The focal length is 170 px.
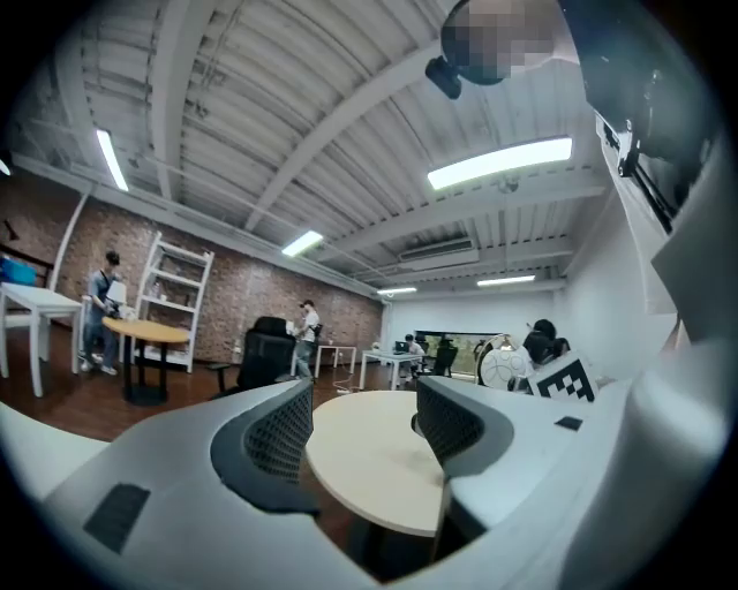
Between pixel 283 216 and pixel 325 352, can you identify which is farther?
pixel 325 352

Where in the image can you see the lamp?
[504, 367]

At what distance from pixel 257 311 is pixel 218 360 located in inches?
52.41

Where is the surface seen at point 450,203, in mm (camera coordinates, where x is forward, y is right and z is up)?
(2138, 1202, 1239)

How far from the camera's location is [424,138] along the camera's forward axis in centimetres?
139.5

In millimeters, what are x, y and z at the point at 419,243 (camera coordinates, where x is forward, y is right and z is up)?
(3536, 1164, 1023)

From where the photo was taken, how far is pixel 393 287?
5441 millimetres

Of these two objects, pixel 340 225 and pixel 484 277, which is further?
pixel 484 277

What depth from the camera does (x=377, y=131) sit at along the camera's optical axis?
1.398 meters

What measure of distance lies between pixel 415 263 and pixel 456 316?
8.148 feet

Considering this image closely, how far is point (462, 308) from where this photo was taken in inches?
189.67

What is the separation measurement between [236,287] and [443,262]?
4.414 metres

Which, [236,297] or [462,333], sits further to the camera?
[462,333]

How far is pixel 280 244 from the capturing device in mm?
4059

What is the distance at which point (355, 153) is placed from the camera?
1696 mm

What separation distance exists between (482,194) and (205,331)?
5.156 m

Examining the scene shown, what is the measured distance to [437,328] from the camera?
5208 millimetres

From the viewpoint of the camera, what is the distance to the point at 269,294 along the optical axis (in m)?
3.774
